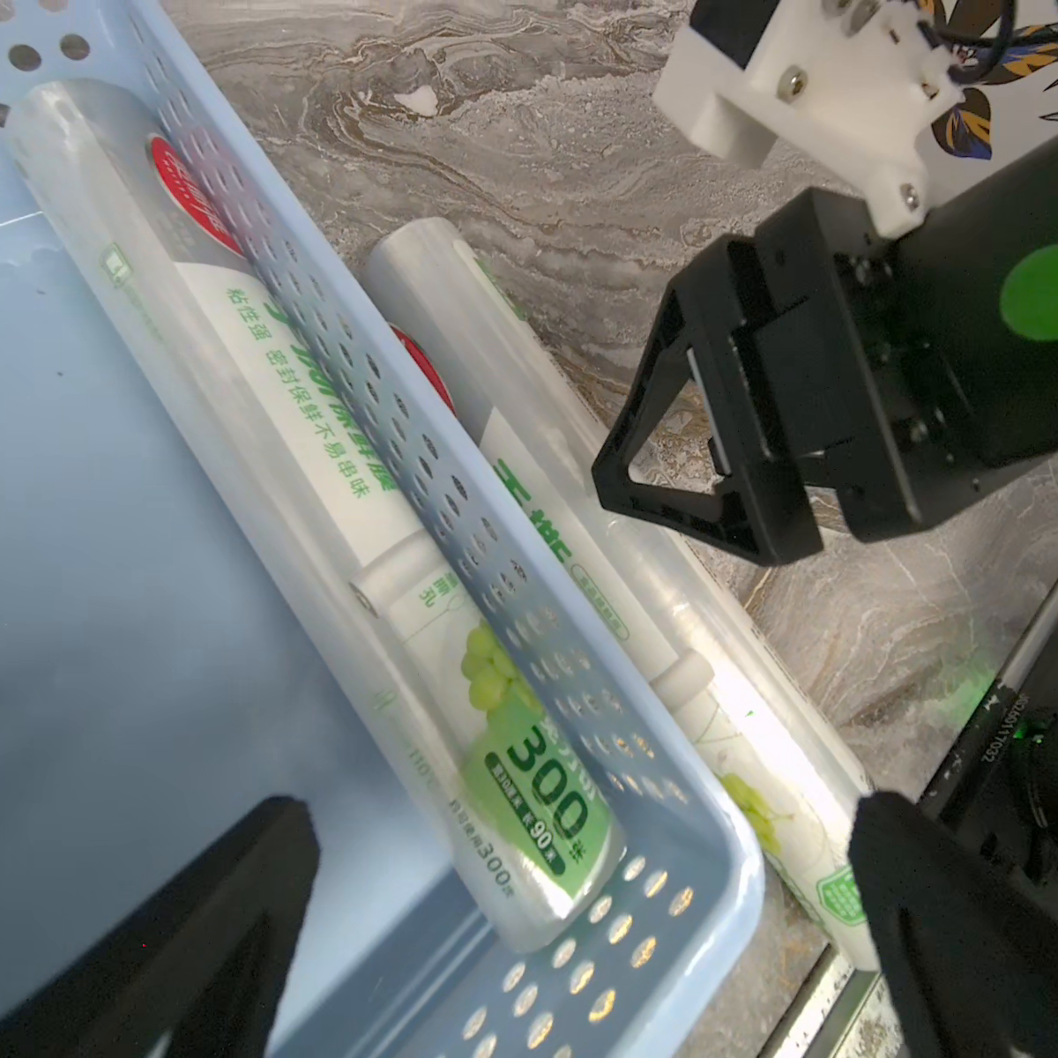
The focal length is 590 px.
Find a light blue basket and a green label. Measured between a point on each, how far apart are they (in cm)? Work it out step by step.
Light blue basket: at (42, 685), depth: about 18.2 cm
Green label: at (524, 773), depth: about 17.8 cm
Offset in the image plane: about 15.0 cm
Depth offset = 18.2 - 17.8 = 0.4 cm
Total distance = sqrt(offset in the image plane^2 + depth offset^2) = sqrt(15.0^2 + 0.4^2) = 15.0 cm
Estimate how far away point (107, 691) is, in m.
0.186
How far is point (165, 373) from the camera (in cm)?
19.0
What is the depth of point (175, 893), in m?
0.071
